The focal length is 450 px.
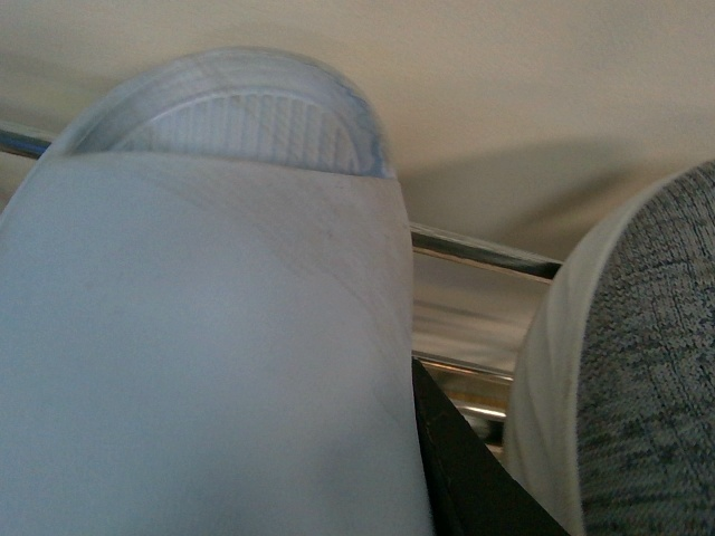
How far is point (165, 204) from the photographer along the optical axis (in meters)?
0.076

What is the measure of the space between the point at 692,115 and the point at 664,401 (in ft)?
0.324

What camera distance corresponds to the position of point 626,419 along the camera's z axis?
9.7 centimetres

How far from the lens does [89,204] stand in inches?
3.01

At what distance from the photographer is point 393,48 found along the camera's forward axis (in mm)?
126

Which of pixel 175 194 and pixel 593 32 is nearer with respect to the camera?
pixel 175 194

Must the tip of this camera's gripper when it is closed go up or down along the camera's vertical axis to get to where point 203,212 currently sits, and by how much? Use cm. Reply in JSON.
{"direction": "up", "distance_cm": 3.3}

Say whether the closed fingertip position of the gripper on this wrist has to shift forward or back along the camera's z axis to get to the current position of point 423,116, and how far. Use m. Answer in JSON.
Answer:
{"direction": "forward", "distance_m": 0.048}

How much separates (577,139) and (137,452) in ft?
0.521

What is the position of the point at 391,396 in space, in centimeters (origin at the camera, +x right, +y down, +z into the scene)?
(0.6, 2.2, 7.8)

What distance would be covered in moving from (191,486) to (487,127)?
139 mm

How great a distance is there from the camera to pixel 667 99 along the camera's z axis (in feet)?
0.446

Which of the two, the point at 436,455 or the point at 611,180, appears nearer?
the point at 436,455

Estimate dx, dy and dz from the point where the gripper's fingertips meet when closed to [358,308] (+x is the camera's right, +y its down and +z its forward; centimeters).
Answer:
(-0.8, -1.6, -2.3)

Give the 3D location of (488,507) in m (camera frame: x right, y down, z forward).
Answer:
(0.018, 0.033, 0.061)

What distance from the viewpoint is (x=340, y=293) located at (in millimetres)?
77

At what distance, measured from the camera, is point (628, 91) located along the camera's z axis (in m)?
0.135

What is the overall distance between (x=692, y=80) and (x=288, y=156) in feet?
0.402

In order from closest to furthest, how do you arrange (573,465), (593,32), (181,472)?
(181,472)
(573,465)
(593,32)

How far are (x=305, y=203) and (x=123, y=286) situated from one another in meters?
0.033

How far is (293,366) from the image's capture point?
70 mm

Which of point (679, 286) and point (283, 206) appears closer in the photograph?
point (283, 206)

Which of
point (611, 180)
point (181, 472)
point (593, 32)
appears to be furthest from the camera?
point (611, 180)

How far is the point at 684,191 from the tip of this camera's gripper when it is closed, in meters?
0.089

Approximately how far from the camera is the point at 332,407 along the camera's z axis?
0.070 m

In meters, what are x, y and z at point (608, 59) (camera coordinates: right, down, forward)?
(0.072, -0.061, 0.126)
